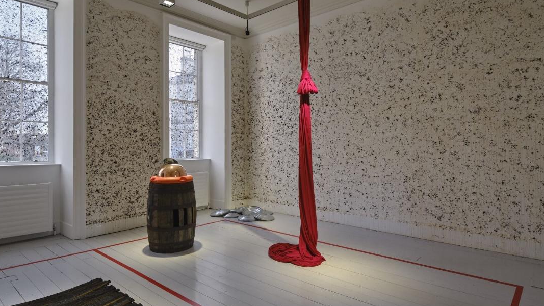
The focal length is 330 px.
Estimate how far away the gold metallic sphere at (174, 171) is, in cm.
345.1
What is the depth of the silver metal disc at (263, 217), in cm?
494.9
